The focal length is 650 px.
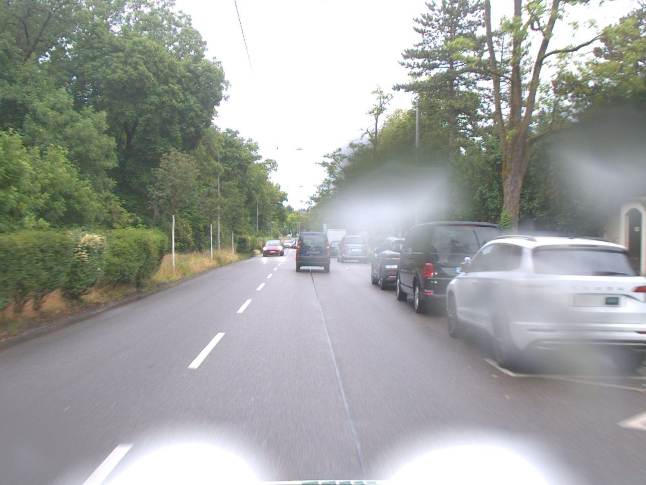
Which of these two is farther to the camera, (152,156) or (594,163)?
(152,156)

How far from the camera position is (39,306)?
12709 mm

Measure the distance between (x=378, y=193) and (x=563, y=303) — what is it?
55.3m

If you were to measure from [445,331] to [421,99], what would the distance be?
3945 centimetres

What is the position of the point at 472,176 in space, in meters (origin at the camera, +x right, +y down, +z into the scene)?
(6.64, -2.80, 28.87)

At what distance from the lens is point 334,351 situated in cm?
906

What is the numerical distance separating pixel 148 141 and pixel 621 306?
1548 inches

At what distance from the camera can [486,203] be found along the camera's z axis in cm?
2862

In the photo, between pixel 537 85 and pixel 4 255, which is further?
pixel 537 85

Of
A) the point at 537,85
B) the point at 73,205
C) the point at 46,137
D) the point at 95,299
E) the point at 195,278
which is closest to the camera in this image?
the point at 95,299

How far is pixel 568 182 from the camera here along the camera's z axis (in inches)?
819

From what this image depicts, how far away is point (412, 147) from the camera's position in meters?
52.2

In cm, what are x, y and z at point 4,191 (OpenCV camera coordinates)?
(-1120, -169, 2284)

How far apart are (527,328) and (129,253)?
1205 centimetres

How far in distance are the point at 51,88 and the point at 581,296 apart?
1491 inches

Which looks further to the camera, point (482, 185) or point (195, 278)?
point (482, 185)

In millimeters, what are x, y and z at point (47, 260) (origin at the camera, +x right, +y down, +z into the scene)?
(-5064, 324, 11971)

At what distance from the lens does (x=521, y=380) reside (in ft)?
24.1

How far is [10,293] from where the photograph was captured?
417 inches

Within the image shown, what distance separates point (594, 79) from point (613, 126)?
3.19 metres

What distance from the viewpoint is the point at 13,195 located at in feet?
74.6

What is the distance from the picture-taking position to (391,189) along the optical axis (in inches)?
2186

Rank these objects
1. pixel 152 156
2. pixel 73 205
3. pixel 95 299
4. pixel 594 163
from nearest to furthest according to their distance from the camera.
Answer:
1. pixel 95 299
2. pixel 594 163
3. pixel 73 205
4. pixel 152 156
